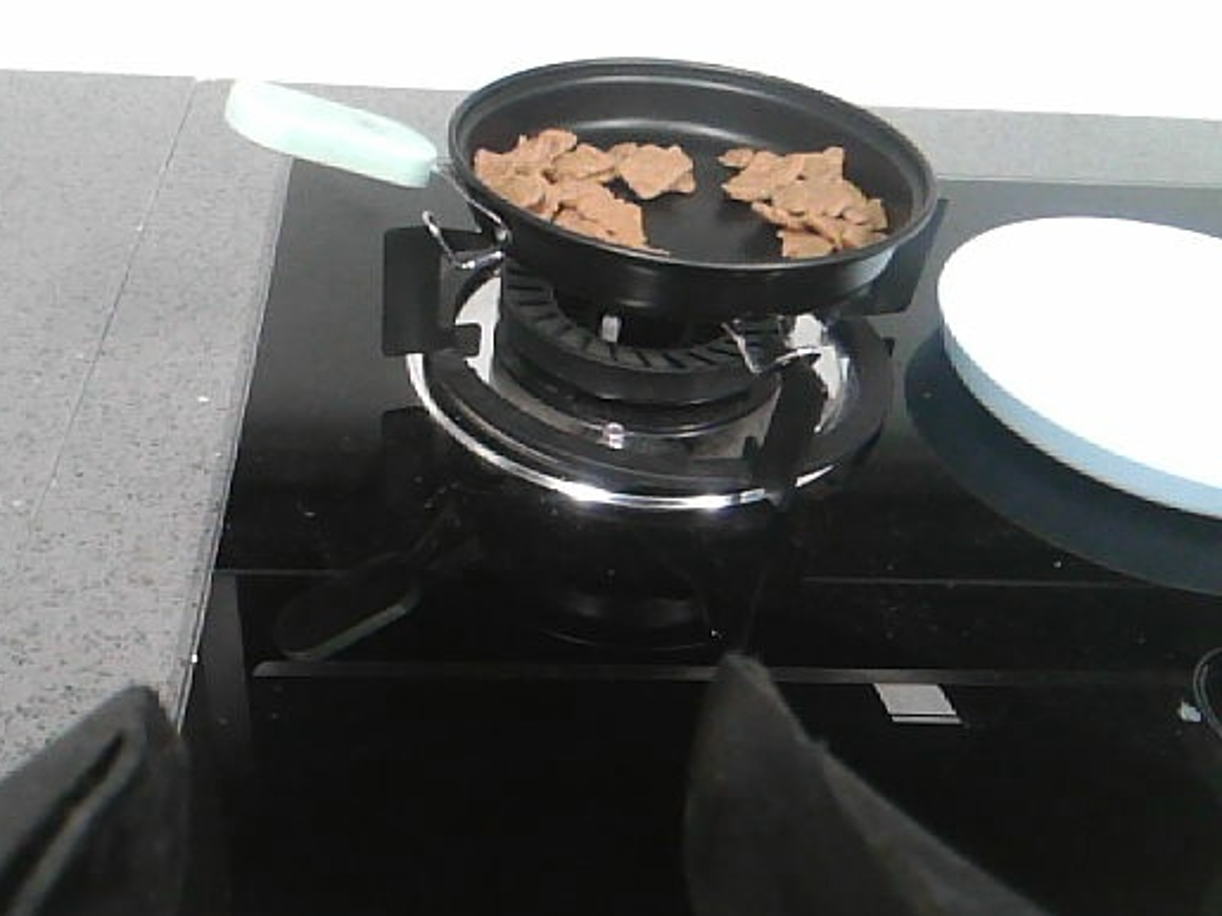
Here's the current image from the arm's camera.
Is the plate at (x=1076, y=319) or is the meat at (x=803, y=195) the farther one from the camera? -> The plate
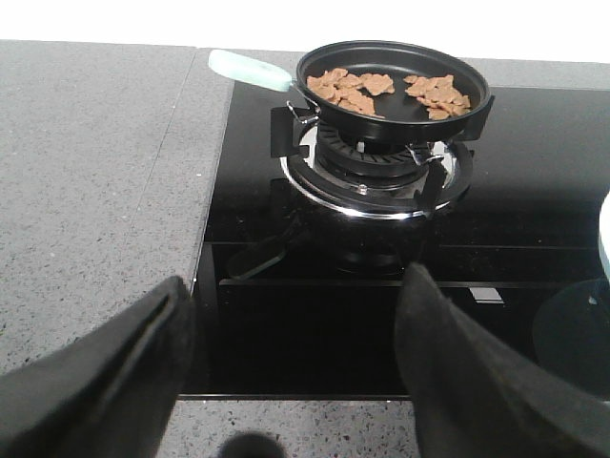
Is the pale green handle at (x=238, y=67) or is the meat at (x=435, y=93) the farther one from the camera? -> The meat
